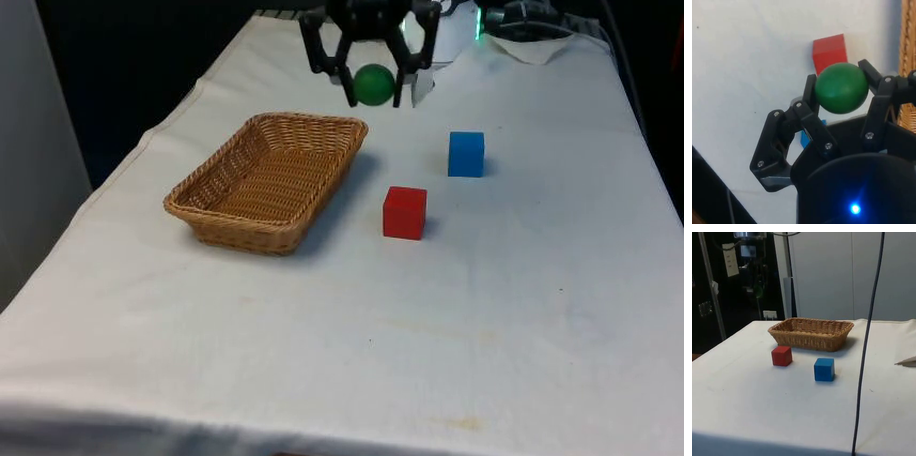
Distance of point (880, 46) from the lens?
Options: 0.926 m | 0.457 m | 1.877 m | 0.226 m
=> 0.457 m
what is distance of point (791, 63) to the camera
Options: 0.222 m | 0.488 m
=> 0.488 m
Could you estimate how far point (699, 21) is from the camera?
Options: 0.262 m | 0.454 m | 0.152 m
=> 0.454 m
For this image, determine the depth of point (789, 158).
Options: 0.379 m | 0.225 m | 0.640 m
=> 0.640 m
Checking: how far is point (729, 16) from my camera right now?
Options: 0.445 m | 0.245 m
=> 0.445 m
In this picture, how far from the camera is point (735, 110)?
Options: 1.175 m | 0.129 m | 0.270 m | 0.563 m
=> 0.563 m
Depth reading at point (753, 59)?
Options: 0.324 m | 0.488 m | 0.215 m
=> 0.488 m
